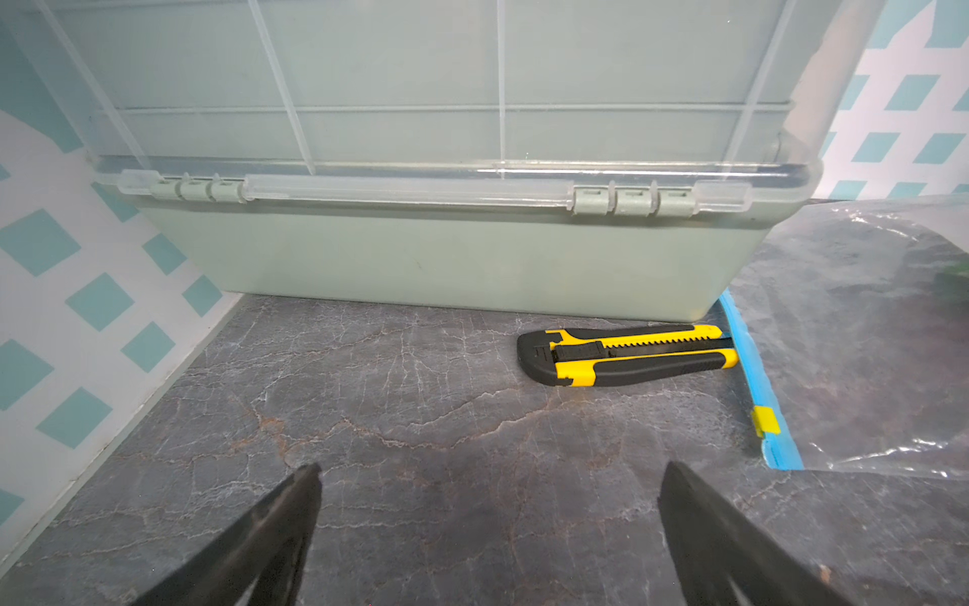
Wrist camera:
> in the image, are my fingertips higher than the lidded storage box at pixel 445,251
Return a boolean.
false
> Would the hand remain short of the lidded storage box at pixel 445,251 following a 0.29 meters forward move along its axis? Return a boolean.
false
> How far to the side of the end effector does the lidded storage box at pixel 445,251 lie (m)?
left: 0.026 meters
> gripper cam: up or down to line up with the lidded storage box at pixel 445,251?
up
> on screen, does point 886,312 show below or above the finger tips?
above
